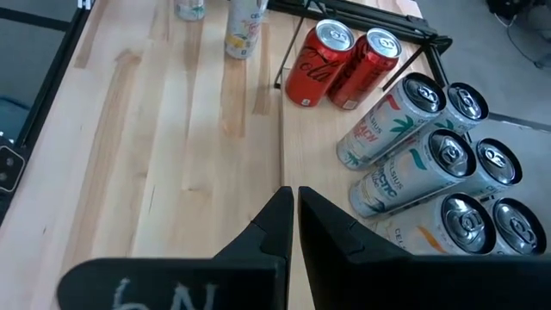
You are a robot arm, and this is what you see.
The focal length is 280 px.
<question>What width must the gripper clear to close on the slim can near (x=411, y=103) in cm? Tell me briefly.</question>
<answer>About 5 cm across.</answer>
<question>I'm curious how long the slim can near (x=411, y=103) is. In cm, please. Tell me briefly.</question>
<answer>It comes to about 16 cm.</answer>
